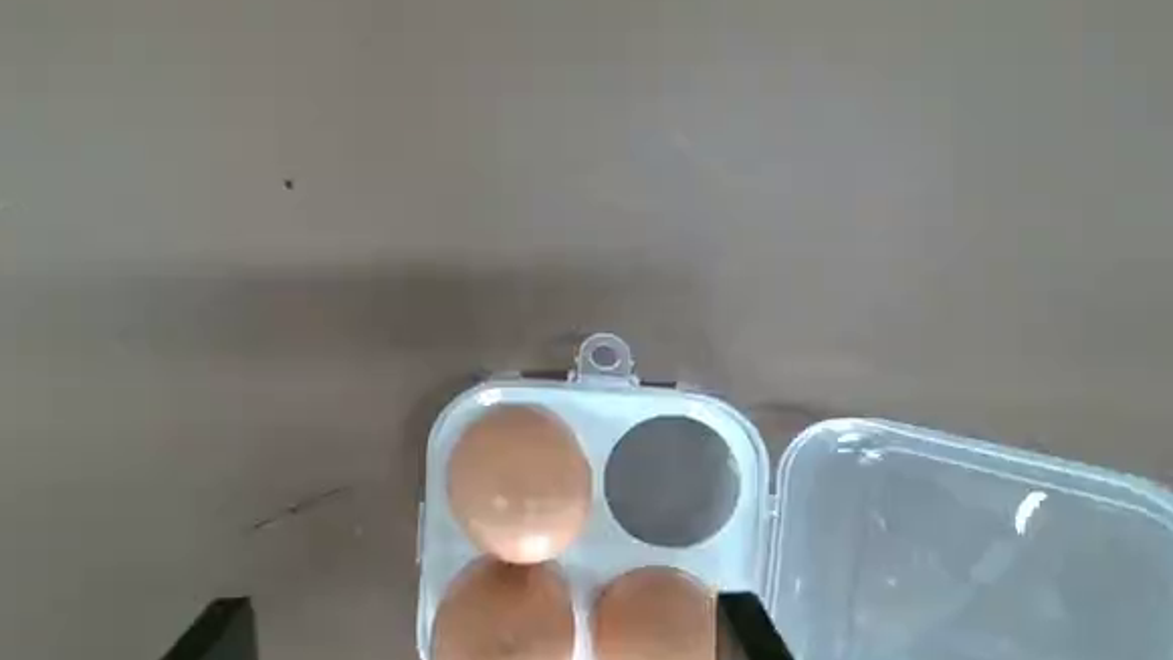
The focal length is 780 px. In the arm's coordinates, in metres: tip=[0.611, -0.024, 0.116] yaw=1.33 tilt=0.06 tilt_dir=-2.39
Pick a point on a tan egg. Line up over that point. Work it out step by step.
Tan egg: at (517, 465)
Spot straight below the gripper: (515, 509)
Error right in the image ≈ 0.000 m
Error up in the image ≈ 0.009 m
Image right, in the arm's axes = (cos(yaw), sin(yaw)) = (cos(1.33), sin(1.33)) = (0.238, 0.971)
Image up, in the arm's axes = (-sin(yaw), cos(yaw)) = (-0.971, 0.238)
Move = error right × image right + error up × image up = 0.000 × (0.238, 0.971) + 0.009 × (-0.971, 0.238) = (-0.009, 0.002) m
Goal = tip + move = (0.611, -0.024) + (-0.009, 0.002) = (0.602, -0.022) m
Length of the move = √((-0.009)² + 0.002²) = 0.009 m
Lined up before the move (within 0.02 m)? 0.009 < 0.02, so yes
